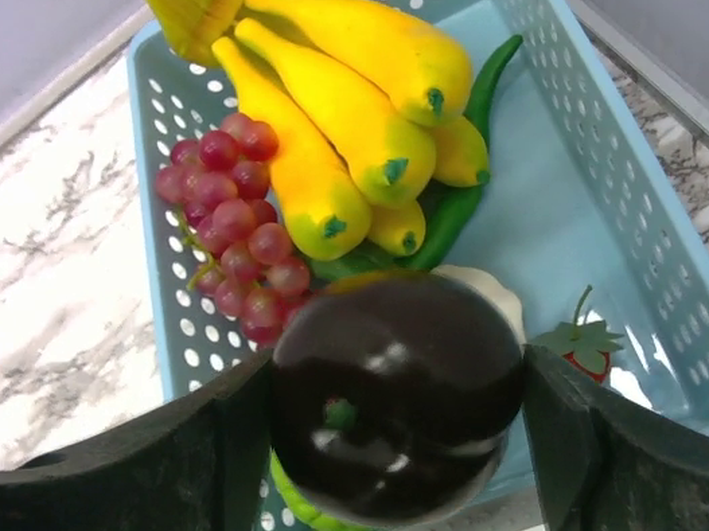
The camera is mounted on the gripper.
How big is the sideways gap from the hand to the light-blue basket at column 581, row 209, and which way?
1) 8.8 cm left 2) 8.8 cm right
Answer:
2)
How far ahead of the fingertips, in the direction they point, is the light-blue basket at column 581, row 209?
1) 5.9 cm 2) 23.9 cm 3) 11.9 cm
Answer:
3)
